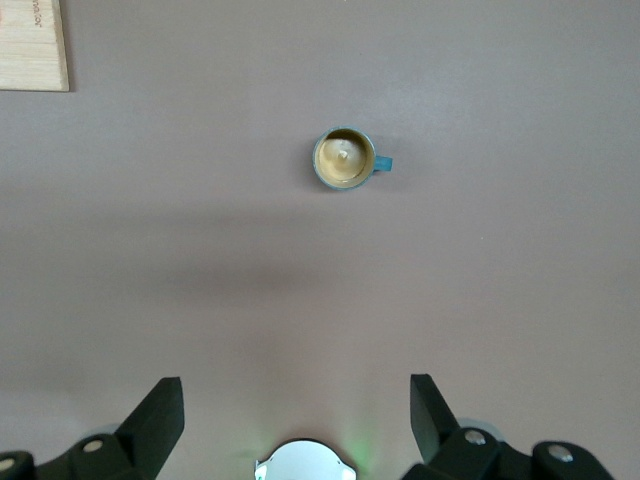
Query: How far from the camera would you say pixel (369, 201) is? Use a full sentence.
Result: Relative to the camera, pixel (369, 201) sits at a depth of 606 mm.
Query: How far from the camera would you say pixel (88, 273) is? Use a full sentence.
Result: Relative to the camera, pixel (88, 273) sits at a depth of 658 mm.
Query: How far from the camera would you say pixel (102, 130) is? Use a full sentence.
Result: Relative to the camera, pixel (102, 130) sits at a depth of 601 mm.
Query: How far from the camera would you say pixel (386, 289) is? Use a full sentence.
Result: Relative to the camera, pixel (386, 289) sits at a depth of 639 mm.
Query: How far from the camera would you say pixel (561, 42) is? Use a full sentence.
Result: Relative to the camera, pixel (561, 42) sits at a depth of 538 mm.
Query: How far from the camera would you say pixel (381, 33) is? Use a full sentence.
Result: Relative to the camera, pixel (381, 33) sits at a depth of 548 mm.
